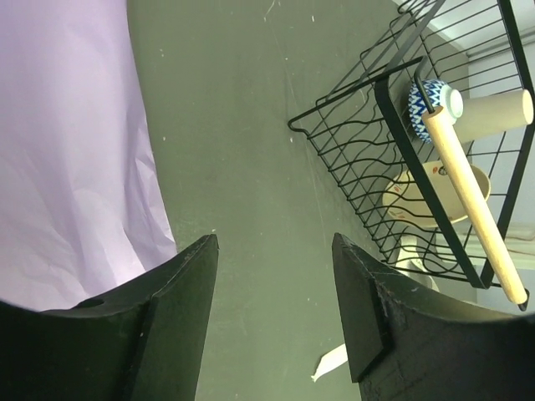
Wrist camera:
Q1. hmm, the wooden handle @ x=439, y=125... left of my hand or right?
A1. right

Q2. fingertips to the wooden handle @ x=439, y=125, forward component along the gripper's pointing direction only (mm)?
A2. 138

